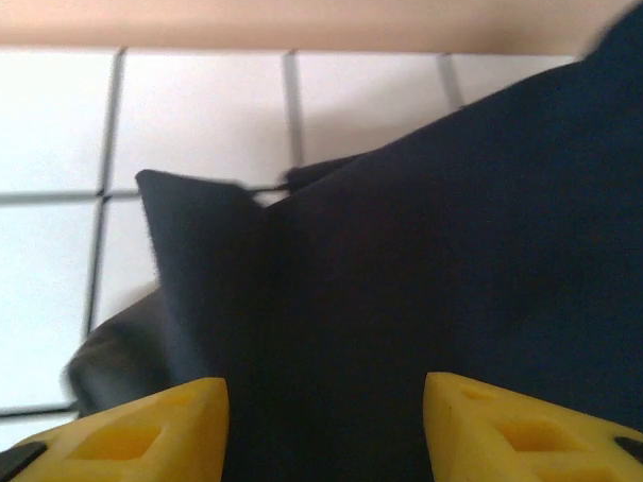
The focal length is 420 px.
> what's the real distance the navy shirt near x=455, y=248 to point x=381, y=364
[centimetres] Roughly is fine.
5 cm
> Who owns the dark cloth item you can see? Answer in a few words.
Can't tell from the photo
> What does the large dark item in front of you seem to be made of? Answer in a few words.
Soft fabric
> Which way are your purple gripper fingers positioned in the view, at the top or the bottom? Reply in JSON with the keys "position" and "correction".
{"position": "bottom", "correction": "The gripper fingers are yellow, not purple."}
